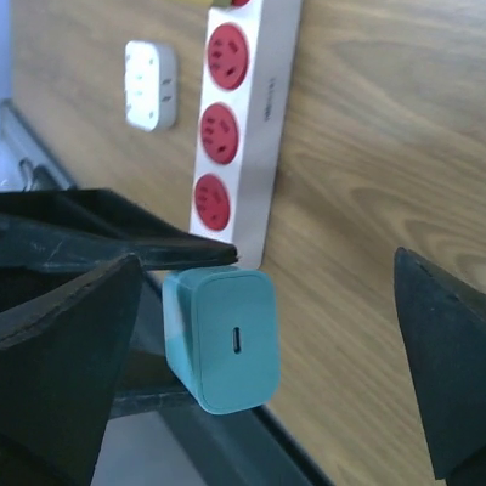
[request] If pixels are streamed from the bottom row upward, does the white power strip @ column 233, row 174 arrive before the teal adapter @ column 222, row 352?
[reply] no
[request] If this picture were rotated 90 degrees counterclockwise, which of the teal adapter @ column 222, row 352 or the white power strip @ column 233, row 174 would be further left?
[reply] the white power strip
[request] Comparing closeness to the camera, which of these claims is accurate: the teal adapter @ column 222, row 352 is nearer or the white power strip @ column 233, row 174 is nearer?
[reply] the teal adapter is nearer
